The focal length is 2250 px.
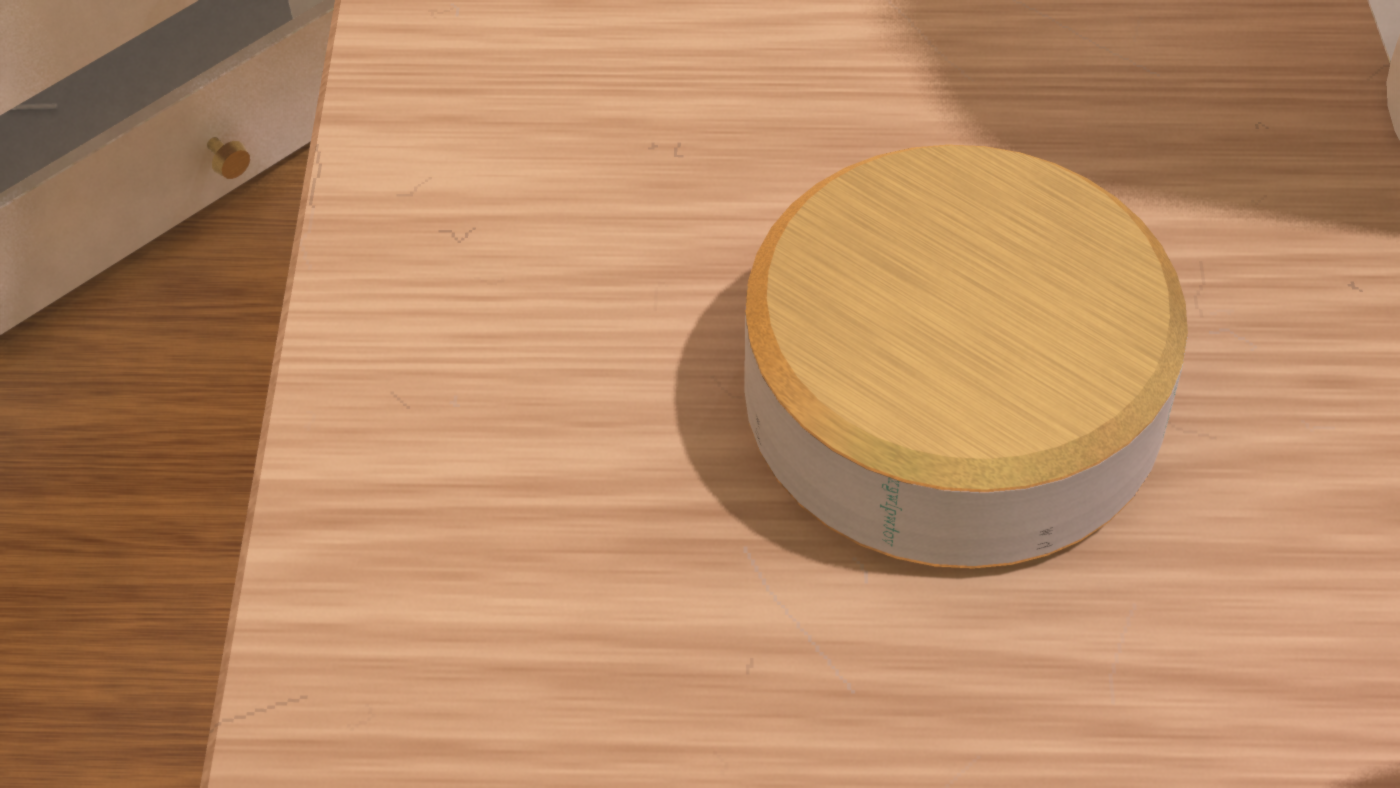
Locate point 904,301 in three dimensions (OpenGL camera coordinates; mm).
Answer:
(39, 18, -430)

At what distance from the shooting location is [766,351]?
1.397 ft

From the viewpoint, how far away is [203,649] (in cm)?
141.4

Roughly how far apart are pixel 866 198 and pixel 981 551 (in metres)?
0.074

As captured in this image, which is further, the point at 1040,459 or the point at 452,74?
the point at 452,74

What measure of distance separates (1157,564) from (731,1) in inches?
6.95

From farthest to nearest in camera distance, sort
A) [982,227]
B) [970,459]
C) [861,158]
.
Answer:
1. [861,158]
2. [982,227]
3. [970,459]

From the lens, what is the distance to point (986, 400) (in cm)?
41.6

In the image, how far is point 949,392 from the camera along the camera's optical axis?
0.417 meters

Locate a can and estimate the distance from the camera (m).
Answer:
[961,354], 0.422 m

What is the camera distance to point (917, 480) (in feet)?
1.345

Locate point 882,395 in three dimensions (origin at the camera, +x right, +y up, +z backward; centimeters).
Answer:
(3.4, 0.0, -41.7)

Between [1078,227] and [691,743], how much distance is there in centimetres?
12.6

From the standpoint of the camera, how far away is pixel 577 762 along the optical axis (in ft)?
1.350

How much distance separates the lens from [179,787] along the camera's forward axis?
1358mm

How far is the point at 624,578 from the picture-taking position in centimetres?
43.5

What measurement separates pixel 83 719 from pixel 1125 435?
1.091 m

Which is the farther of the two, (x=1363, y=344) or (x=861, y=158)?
(x=861, y=158)
